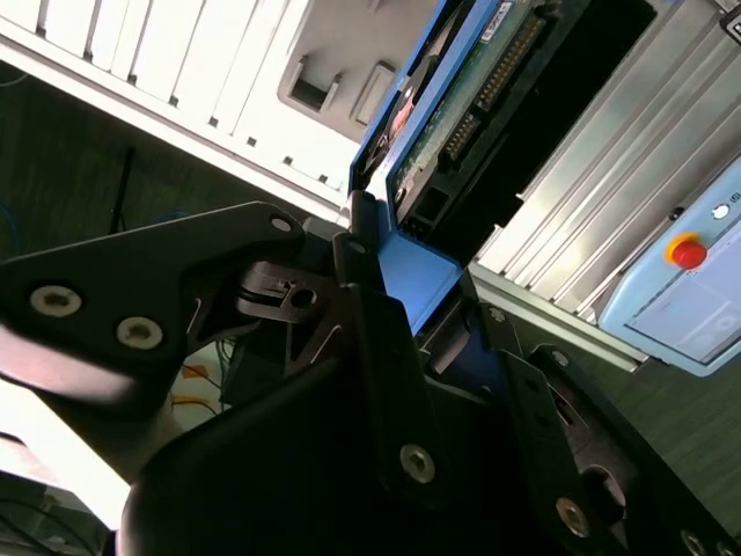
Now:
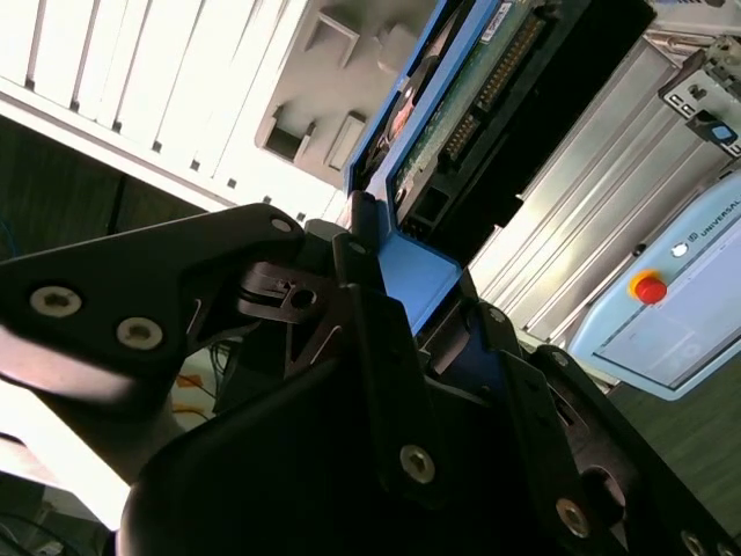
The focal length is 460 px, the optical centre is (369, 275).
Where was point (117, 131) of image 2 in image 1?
[132, 83]
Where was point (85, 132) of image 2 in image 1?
[97, 84]
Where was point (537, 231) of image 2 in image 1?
[569, 194]
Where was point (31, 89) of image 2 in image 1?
[42, 37]
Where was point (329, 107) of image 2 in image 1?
[356, 56]
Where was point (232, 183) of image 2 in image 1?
[251, 141]
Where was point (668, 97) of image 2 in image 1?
[731, 27]
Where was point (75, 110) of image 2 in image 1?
[89, 60]
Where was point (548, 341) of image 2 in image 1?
[575, 314]
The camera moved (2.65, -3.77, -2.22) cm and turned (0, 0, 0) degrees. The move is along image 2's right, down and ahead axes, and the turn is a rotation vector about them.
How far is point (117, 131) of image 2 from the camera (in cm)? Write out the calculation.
In image 1: (132, 83)
Lens distortion: small
With the camera's turn undone = (132, 83) rotated by (0, 0, 0) degrees = (132, 83)
Parallax in y = 83 - 131 = -48 px
Pixels from centre = 83 - 275 = -192 px
Depth = (focal length · move down - pixels from centre · move ahead) / parallax = (460 · (-3.77) - (-192) · (-2.22)) / (-48) = (-1734.2 - 426.24) / (-48) = -2160.44 / (-48) = 45.0 cm
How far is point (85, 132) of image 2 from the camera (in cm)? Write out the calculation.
In image 1: (97, 84)
Lens distortion: small
With the camera's turn undone = (97, 84) rotated by (0, 0, 0) degrees = (97, 84)
Parallax in y = 84 - 132 = -48 px
Pixels from centre = 84 - 275 = -191 px
Depth = (focal length · move down - pixels from centre · move ahead) / parallax = (460 · (-3.77) - (-191) · (-2.22)) / (-48) = (-1734.2 - 424.02) / (-48) = -2158.22 / (-48) = 45.0 cm
